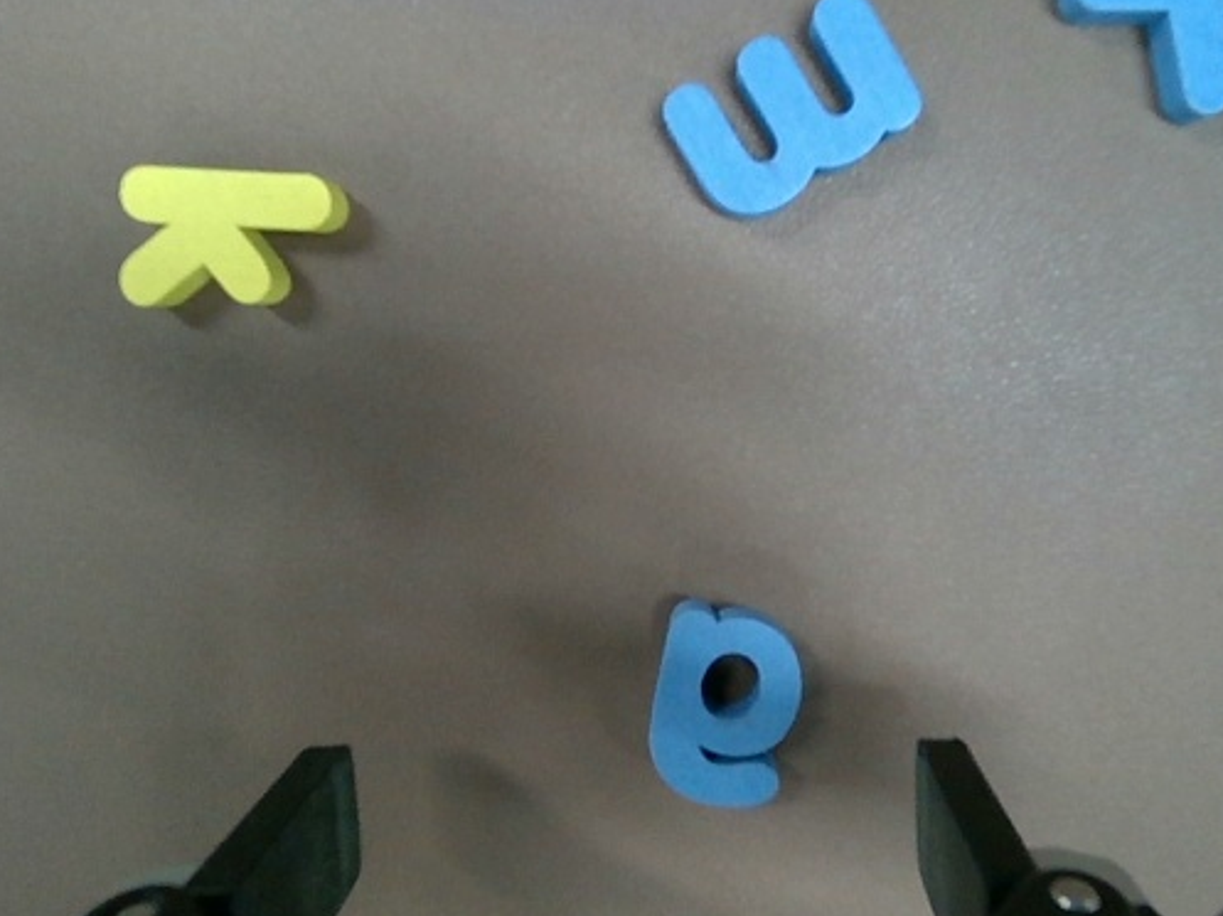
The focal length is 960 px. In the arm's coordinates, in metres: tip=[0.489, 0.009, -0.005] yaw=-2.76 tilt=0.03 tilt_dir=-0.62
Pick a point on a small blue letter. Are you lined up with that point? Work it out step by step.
Small blue letter: pixel (709, 752)
Spot straight below the gripper: (639, 754)
Offset right in the picture: about 0.012 m
Offset up in the picture: about 0.003 m
Picture right, in the arm's axes = (cos(yaw), sin(yaw)) = (cos(-2.76), sin(-2.76)) = (-0.928, -0.372)
Picture up, in the arm's axes = (-sin(yaw), cos(yaw)) = (0.372, -0.928)
Move = offset right * picture right + offset up * picture up = 0.012 * (-0.928, -0.372) + 0.003 * (0.372, -0.928) = (-0.010, -0.007) m
Target = tip + move = (0.489, 0.009) + (-0.010, -0.007) = (0.479, 0.002) m
Length of the move = sqrt((-0.010)^2 + (-0.007)^2) = 0.012 m
Lined up (within 0.02 m)? 0.012 < 0.02, so yes
